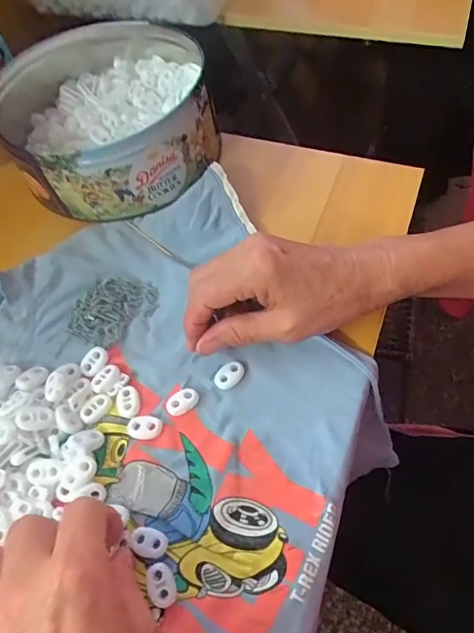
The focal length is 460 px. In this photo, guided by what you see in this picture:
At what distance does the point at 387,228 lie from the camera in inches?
17.90

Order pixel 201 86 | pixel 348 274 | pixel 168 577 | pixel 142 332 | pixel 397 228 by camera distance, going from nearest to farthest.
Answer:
pixel 168 577 < pixel 348 274 < pixel 142 332 < pixel 201 86 < pixel 397 228

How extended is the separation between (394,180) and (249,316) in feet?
0.738

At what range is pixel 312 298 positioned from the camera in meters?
0.282

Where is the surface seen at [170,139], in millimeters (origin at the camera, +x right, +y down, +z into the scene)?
(-53, -142, 383)

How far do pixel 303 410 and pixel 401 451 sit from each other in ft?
0.686

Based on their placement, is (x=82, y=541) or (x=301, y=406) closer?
(x=82, y=541)

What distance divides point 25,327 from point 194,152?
0.203m

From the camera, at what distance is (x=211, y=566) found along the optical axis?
0.260 meters

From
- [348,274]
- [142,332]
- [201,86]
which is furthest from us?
[201,86]

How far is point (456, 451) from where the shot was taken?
43.7 cm

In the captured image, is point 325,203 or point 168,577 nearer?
point 168,577

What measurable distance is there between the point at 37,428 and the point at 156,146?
0.752 feet

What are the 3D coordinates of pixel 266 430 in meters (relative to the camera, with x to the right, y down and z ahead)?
(0.020, 0.075, 0.299)

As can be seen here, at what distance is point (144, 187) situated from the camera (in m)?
0.396

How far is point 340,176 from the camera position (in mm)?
445

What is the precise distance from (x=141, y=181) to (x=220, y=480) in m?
0.248

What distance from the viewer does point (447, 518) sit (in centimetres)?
40.8

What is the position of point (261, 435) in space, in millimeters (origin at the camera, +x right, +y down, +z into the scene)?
(16, 78, 297)

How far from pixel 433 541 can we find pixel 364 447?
0.125m

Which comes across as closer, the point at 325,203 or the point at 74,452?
the point at 74,452

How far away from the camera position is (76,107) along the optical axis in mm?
461

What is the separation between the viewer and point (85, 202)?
15.76 inches
